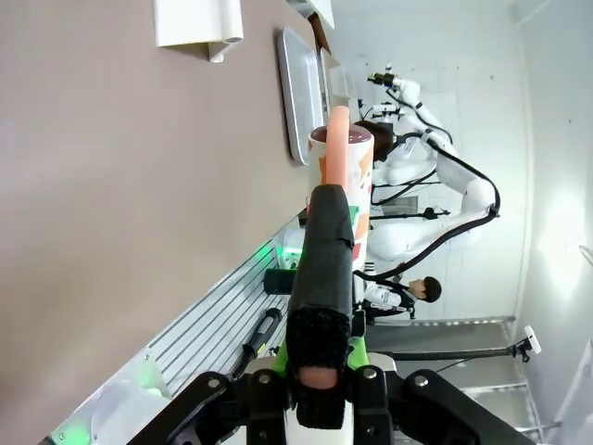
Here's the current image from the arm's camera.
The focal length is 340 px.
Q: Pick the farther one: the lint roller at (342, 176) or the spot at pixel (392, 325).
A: the spot at pixel (392, 325)
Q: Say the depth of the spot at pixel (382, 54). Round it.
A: 3.5 meters
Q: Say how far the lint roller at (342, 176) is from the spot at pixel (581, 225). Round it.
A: 3.3 meters
